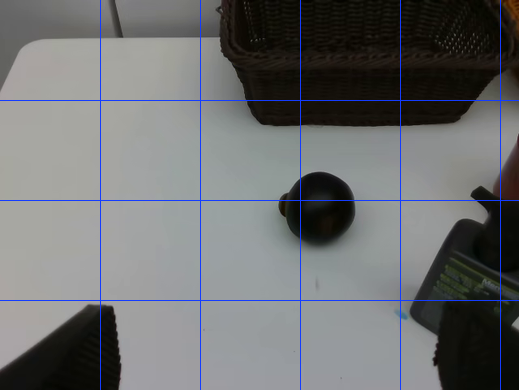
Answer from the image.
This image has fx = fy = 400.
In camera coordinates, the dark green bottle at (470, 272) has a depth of 27.7 cm.
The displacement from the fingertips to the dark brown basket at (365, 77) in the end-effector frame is 11.7 cm to the right, 1.6 cm up and 36.7 cm forward.
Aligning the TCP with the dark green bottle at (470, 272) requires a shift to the right.
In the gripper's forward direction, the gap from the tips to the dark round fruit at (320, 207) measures 25.3 cm.
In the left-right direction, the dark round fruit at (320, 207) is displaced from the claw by 5.5 cm to the right.
